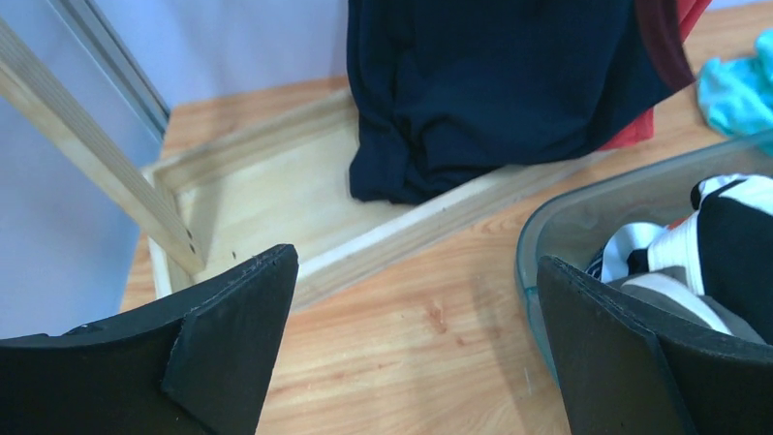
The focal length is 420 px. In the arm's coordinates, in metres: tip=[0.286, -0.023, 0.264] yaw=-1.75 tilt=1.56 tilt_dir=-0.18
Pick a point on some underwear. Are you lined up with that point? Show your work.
Underwear: pixel (746, 251)
Spot straight below the gripper: (449, 422)
Gap right in the picture ≈ 0.216 m
Gap up in the picture ≈ 0.084 m
Picture right, in the arm's axes = (cos(yaw), sin(yaw)) = (cos(-1.75), sin(-1.75)) = (-0.178, -0.984)
Picture up, in the arm's axes = (-sin(yaw), cos(yaw)) = (0.984, -0.178)
Move = gap right × picture right + gap up × picture up = 0.216 × (-0.178, -0.984) + 0.084 × (0.984, -0.178) = (0.044, -0.227) m
Goal = tip + move = (0.286, -0.023) + (0.044, -0.227) = (0.330, -0.250) m
Length of the move = √(0.044² + (-0.227)²) = 0.231 m
Lined up (within 0.02 m)? 0.231 ≥ 0.02, so no
